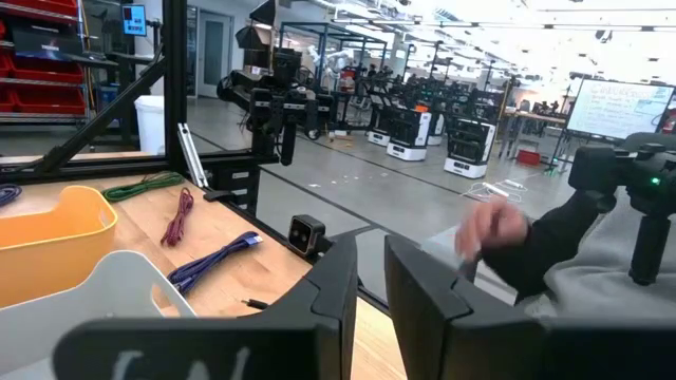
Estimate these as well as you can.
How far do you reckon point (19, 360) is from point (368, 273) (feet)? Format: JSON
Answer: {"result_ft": 6}
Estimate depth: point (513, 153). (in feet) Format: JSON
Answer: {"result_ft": 16}
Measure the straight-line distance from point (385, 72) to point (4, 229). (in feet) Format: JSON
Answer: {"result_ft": 17}
